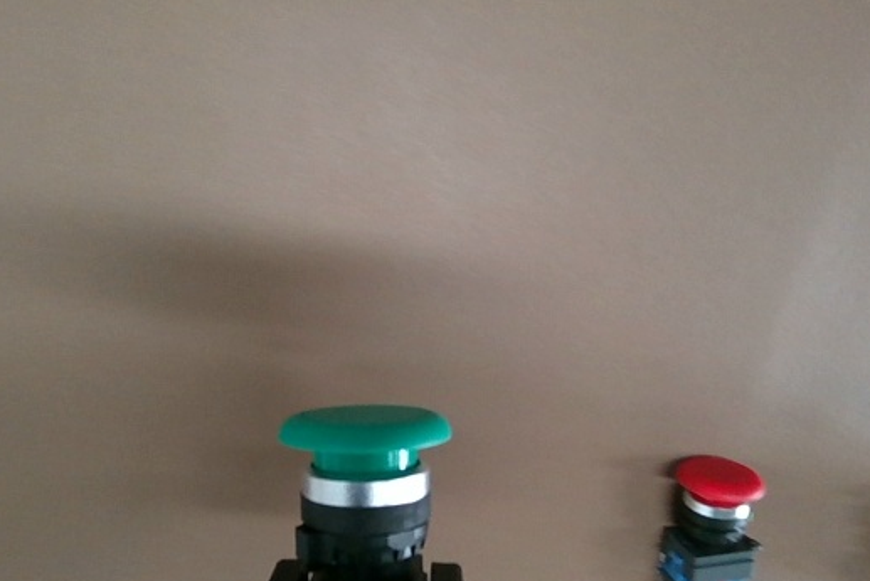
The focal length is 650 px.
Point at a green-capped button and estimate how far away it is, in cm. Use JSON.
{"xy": [364, 448], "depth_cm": 13.6}
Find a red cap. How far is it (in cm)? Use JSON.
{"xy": [712, 482], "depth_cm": 30.4}
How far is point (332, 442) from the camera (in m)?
0.14
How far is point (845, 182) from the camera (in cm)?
29.7
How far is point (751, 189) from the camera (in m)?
0.29
